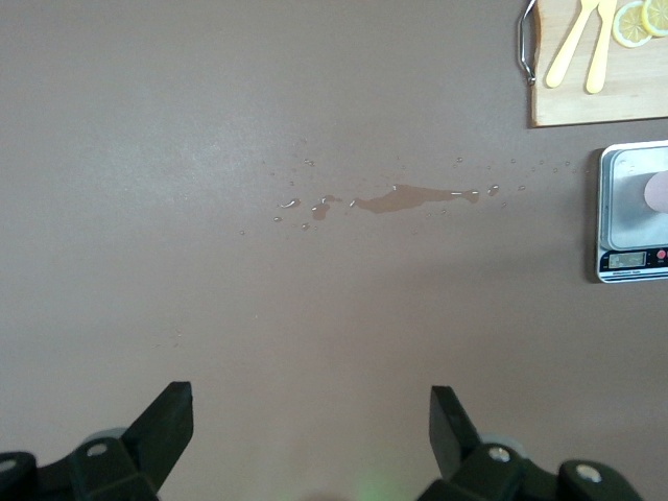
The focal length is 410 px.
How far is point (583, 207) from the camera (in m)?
0.607
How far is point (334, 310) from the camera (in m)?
0.633
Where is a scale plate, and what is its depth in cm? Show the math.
Position in the image: (631, 229)
Edges: (632, 144), (632, 280)
Size in the image = 280 - 144 = 136 px
Real size ≈ 20.0 cm
Distance from the camera = focal length · real size / size in the image = 410 · 20.0 / 136 = 60.3 cm
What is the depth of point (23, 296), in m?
0.626
